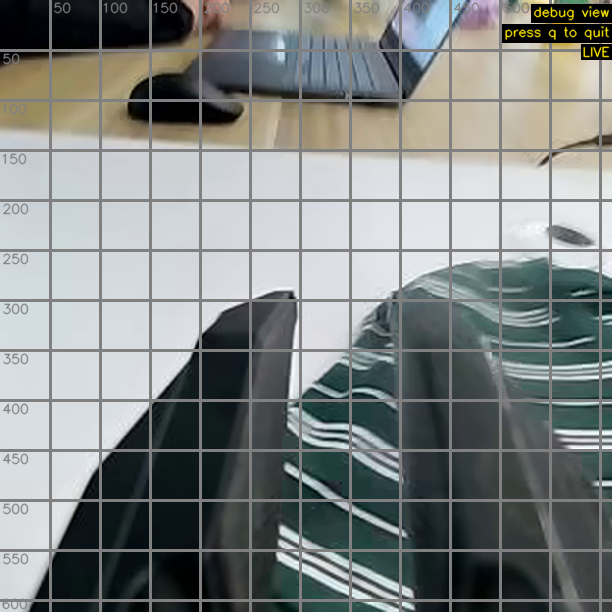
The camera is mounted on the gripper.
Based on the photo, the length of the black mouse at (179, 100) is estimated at 85 mm.
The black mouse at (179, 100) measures 38 mm across.
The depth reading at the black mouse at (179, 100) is 459 mm.
